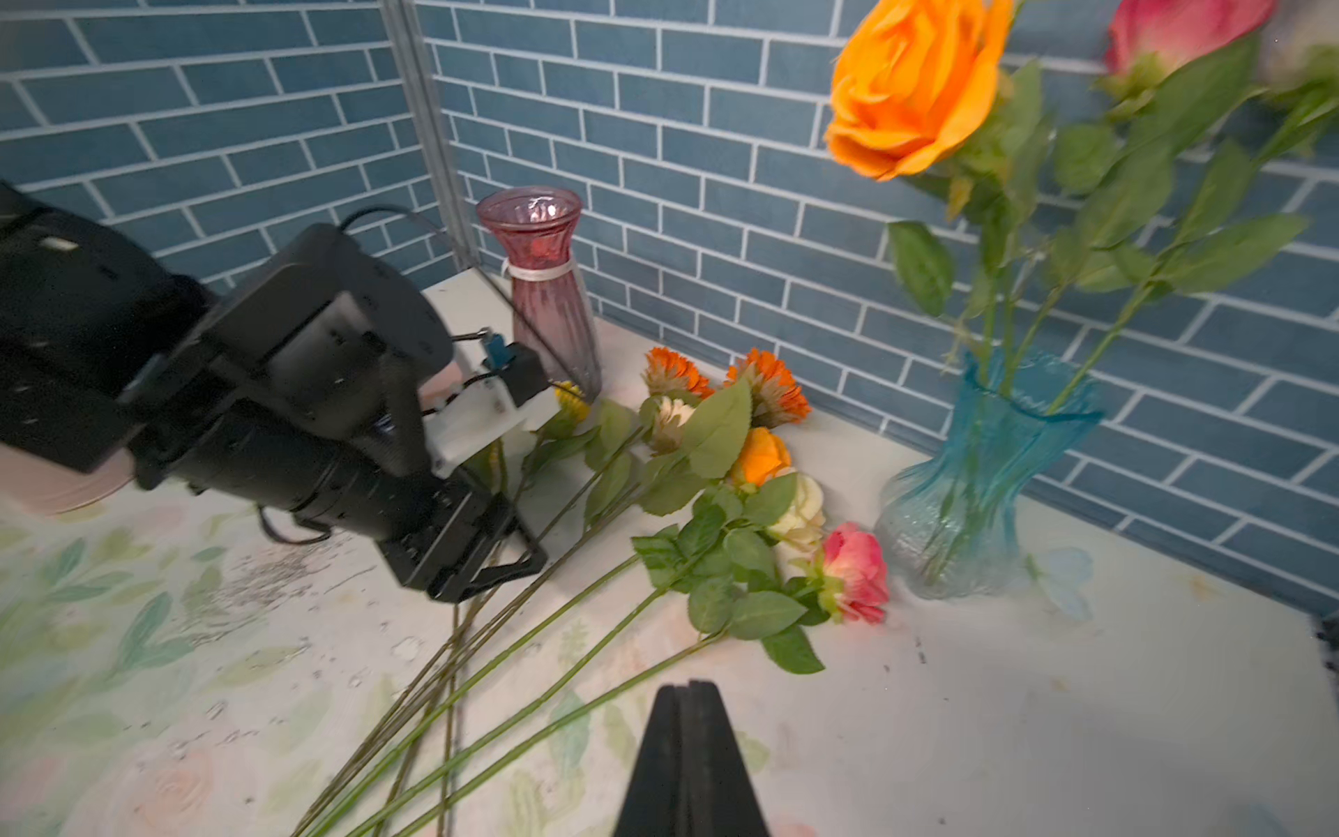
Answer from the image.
What's the grasp width for the pink rose @ (853, 594)?
Around 0.051 m.

How far does the aqua vase @ (946, 521) sit from the green stem @ (634, 681)?
Around 0.269 m.

I'd like the distance from the camera to the aqua vase @ (946, 521).
Around 0.369 m.

